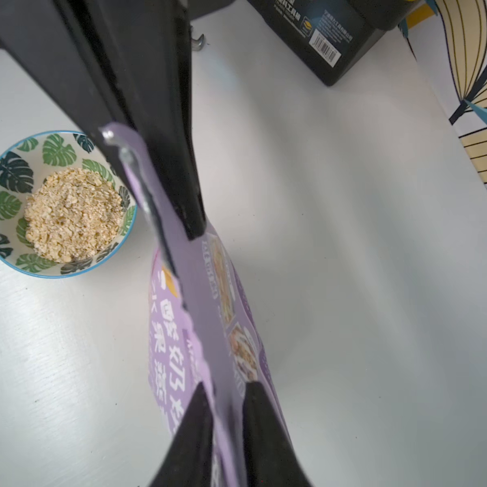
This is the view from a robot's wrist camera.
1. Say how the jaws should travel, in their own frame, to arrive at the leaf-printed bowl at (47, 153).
Left 0.168 m, then up 0.042 m, then forward 0.191 m
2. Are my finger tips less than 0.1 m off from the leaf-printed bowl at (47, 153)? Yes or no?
No
